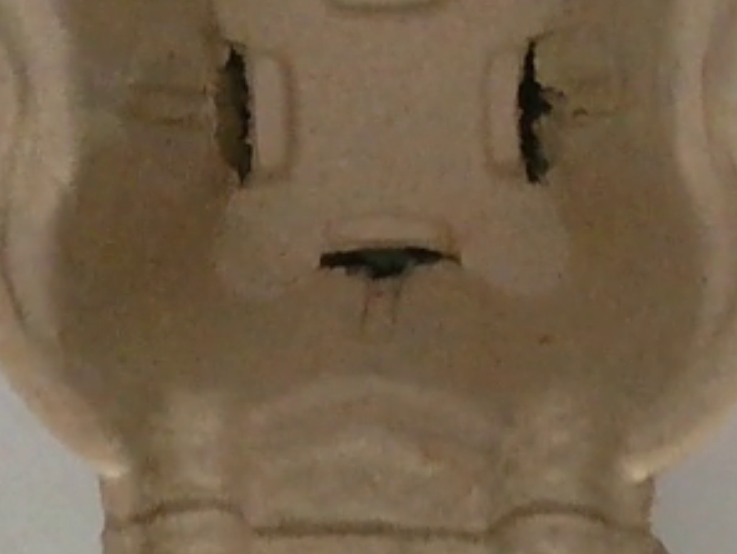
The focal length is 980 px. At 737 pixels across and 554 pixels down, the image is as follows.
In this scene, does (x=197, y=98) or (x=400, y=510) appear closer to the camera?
(x=400, y=510)

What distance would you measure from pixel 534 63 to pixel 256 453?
0.249ft

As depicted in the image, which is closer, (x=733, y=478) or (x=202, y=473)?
(x=202, y=473)

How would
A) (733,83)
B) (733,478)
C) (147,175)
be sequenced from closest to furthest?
(733,83) → (147,175) → (733,478)

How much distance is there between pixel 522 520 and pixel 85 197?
0.226 feet

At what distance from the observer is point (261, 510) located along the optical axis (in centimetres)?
12.2

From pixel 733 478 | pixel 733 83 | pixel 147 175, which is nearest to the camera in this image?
pixel 733 83

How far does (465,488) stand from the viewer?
0.391 feet

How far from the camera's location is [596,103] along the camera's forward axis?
0.462ft

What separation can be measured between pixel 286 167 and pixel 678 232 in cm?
6.2

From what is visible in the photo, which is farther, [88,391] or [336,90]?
[336,90]

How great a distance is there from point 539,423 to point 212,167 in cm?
6.3

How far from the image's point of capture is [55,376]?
122mm

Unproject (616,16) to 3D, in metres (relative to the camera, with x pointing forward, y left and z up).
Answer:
(0.137, -0.034, 0.036)

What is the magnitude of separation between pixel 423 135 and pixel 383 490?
0.062 meters

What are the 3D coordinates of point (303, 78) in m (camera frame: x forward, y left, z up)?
(0.155, 0.010, 0.031)

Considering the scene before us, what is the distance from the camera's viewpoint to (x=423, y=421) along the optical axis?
4.75 inches

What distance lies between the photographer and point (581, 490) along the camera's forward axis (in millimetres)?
124

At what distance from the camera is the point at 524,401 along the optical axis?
127 millimetres

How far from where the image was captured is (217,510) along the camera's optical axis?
13.0 centimetres

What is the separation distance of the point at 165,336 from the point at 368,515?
0.126 ft

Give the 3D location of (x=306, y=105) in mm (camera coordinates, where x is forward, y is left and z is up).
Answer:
(156, 10, 26)

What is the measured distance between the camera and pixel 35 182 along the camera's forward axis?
122 mm
